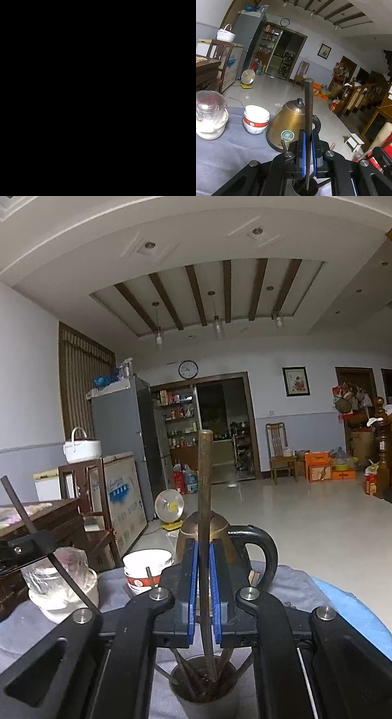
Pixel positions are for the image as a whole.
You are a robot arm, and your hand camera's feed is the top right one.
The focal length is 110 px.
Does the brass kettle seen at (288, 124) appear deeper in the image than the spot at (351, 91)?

no

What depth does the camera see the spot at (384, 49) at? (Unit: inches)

120.1 inches

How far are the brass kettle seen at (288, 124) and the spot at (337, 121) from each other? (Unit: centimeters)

253.2 centimeters

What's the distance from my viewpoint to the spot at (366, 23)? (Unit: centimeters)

205.2 centimeters

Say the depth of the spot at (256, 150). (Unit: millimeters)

402 millimeters

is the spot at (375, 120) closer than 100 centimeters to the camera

no

